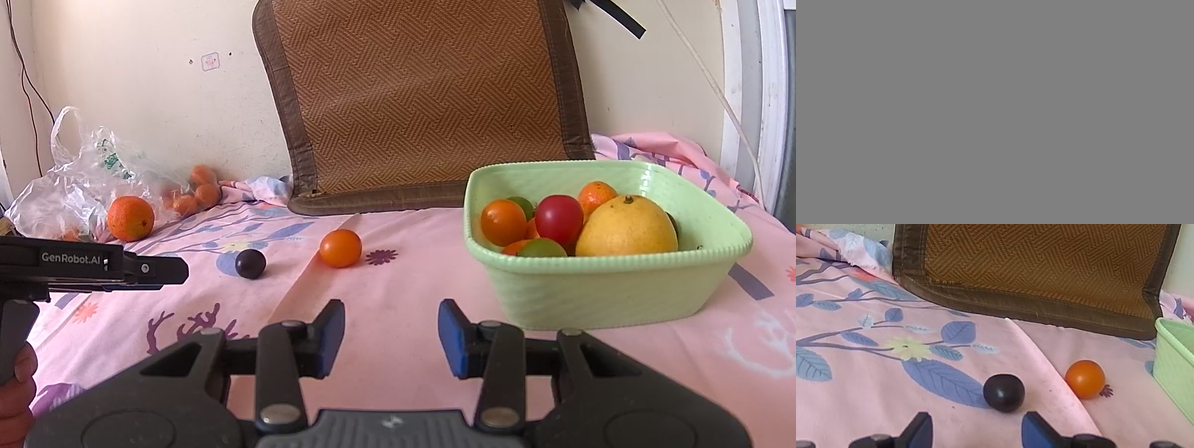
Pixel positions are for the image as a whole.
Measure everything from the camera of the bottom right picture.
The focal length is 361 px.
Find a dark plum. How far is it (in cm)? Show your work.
Pixel: (1004, 392)
Edge pixels: (982, 393), (1025, 393)
Apparent size = 1025 − 982 = 43 px
Real size ≈ 2.6 cm
Distance from the camera = focal length × real size / apparent size = 361 × 2.6 / 43 = 21.8 cm
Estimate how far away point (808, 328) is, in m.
0.24
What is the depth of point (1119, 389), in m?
0.29
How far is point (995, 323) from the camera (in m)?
0.34
